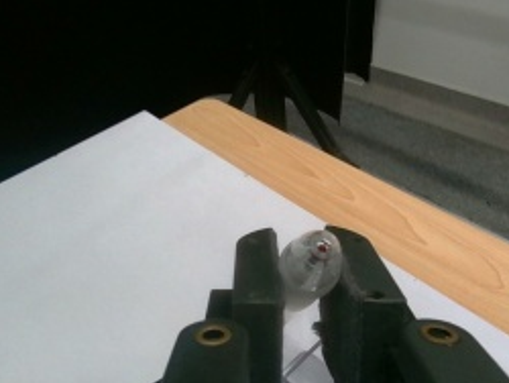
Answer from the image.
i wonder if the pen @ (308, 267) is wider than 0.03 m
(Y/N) N.
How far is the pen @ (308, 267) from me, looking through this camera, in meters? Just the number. 0.086
